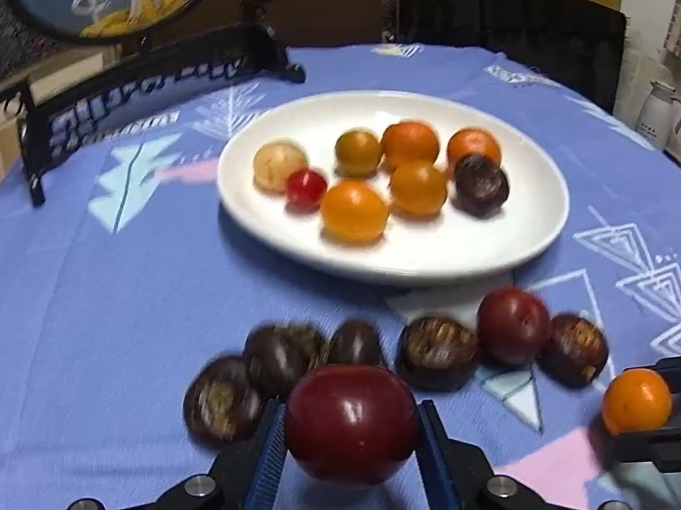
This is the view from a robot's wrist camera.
Question: Could you tell me how far apart the white jug at (x=656, y=114) and the white oval plate at (x=453, y=246) really are?
A: 140.7 centimetres
B: 32.5 centimetres
C: 67.6 centimetres
D: 292.9 centimetres
Answer: A

Question: How wide is the red fruit at (x=353, y=421) from the gripper's point of view?
A: 3.7 centimetres
B: 6.5 centimetres
Answer: A

Question: Find the depth of the white jug at (x=656, y=114).
A: 387.4 centimetres
B: 191.2 centimetres
C: 94.3 centimetres
D: 46.5 centimetres
Answer: C

Question: From where the camera stands, is the white oval plate at (x=453, y=246) or the dark brown patterned fruit at (x=438, y=351) closer?
A: the dark brown patterned fruit
B: the white oval plate
Answer: A

Question: I want to know how far the red fruit at (x=353, y=421) is from the blue patterned cloth at (x=67, y=325).
A: 100.8 centimetres
B: 9.7 centimetres
C: 46.3 centimetres
D: 21.2 centimetres
Answer: D

Question: For my lab report, what is the width of the dark brown patterned fruit at (x=438, y=351)?
A: 3.8 centimetres
B: 6.7 centimetres
Answer: A

